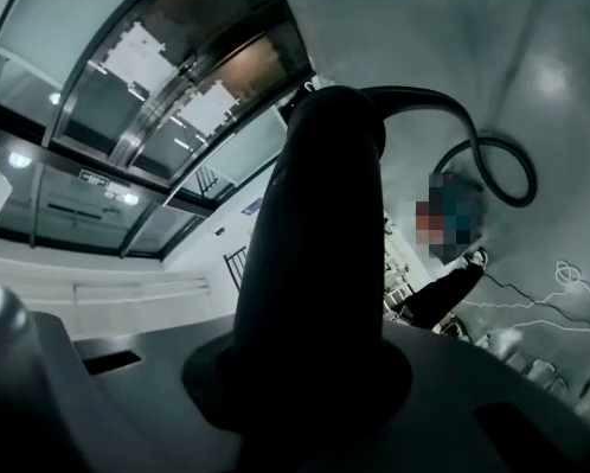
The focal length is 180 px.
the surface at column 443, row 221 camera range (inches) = 35
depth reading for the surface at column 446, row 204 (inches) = 35
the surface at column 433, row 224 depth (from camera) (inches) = 37
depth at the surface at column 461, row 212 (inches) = 33
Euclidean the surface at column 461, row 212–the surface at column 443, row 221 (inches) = 5
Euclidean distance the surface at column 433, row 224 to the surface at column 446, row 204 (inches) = 6
